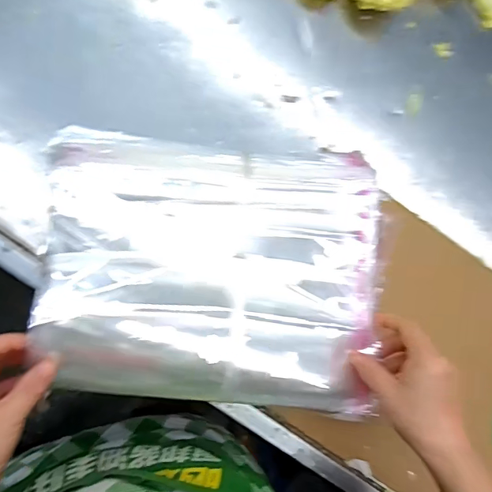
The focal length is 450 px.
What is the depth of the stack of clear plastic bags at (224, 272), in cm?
40.9
